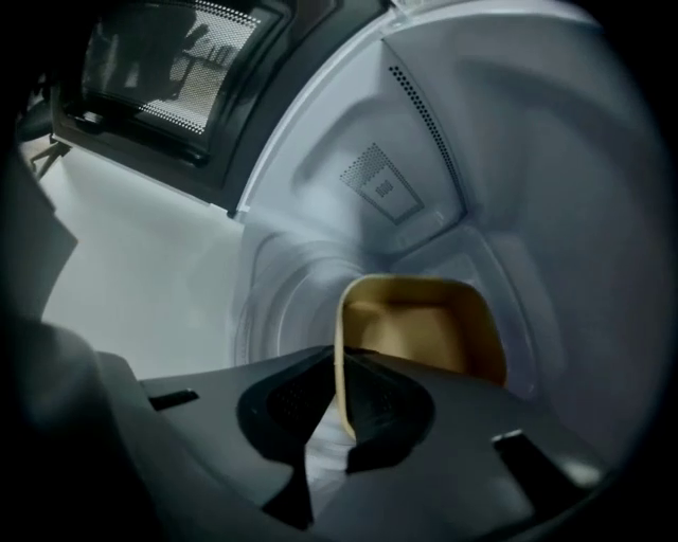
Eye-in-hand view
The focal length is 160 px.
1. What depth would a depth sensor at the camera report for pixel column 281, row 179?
Approximately 137 millimetres.
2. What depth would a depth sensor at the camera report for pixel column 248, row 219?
Approximately 167 millimetres.
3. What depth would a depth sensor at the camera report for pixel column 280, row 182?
Approximately 140 millimetres.
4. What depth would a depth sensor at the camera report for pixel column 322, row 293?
Approximately 202 millimetres.
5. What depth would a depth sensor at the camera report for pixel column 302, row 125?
Approximately 102 millimetres.
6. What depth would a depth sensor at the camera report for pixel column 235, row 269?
Approximately 156 millimetres.
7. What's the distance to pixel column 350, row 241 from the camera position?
It's roughly 260 millimetres from the lens.
